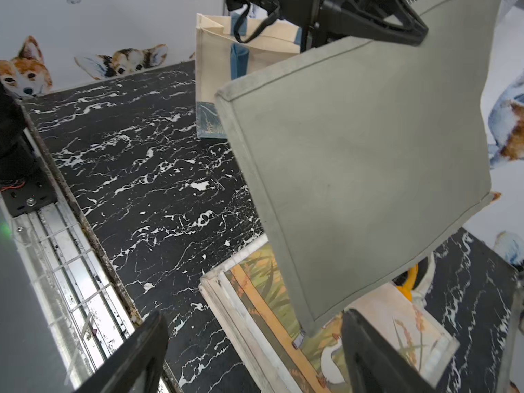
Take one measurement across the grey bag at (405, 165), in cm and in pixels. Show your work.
Physical size ≈ 23.0 cm
Edge pixels: (347, 37), (440, 243)
Apparent size = √((440 - 347)² + (243 - 37)²) = 226 px
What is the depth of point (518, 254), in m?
0.57
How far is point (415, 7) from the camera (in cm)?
20.0
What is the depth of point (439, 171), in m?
0.25
